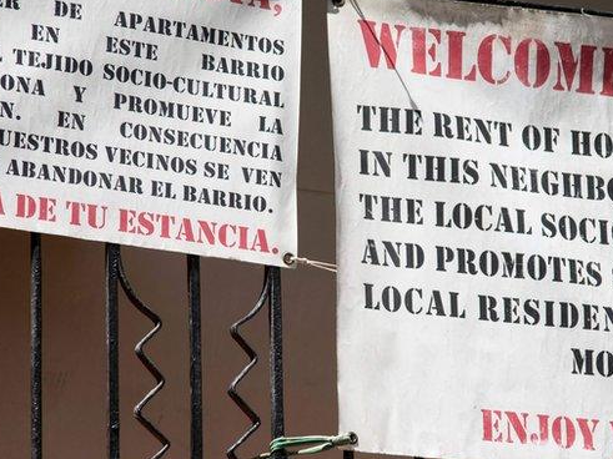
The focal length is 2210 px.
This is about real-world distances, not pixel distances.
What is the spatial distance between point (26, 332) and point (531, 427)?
1735 millimetres

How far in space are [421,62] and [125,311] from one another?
152cm

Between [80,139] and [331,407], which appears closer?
[80,139]

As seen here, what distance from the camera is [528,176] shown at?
5485 millimetres

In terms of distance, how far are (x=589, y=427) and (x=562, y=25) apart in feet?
3.42

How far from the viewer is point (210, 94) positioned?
535 cm

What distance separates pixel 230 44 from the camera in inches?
213

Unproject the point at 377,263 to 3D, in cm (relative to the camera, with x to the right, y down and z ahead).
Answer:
(17, 8, 531)

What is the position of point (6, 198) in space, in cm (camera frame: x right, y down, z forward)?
(-69, -7, 513)

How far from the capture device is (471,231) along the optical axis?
17.7 ft

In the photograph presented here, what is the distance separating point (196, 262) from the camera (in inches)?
208

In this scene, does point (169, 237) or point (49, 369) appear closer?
point (169, 237)

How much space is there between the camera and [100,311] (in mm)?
6542

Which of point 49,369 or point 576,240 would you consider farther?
point 49,369

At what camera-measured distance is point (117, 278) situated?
514 centimetres

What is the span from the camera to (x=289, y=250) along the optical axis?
532 cm

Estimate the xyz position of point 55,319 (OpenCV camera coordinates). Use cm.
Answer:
(-73, 26, 648)

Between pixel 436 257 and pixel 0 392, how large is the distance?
159 cm

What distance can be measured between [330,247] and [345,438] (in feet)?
5.76

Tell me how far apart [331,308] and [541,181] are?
152 centimetres

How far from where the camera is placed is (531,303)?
212 inches
